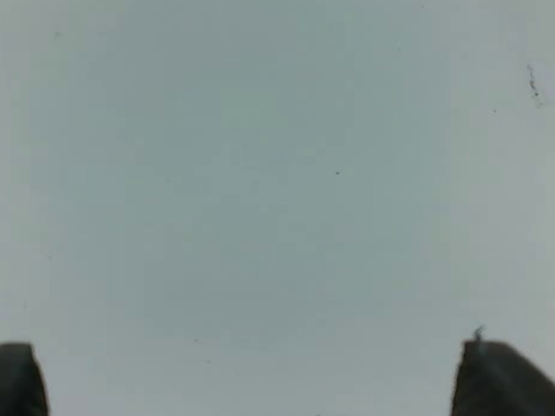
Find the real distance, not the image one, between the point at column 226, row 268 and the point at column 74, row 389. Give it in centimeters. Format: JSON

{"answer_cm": 5.7}

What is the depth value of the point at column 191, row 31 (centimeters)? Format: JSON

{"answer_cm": 39.5}

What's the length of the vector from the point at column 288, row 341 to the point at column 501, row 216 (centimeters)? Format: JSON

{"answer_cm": 7.9}

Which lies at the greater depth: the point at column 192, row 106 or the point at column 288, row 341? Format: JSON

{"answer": "point at column 192, row 106"}

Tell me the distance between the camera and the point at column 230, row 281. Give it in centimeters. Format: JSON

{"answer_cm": 31.2}

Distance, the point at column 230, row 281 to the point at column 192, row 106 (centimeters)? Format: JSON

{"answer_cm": 7.9}

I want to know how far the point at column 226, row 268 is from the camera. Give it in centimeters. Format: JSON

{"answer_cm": 31.6}

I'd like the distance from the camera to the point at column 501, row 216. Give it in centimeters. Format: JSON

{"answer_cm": 32.9}

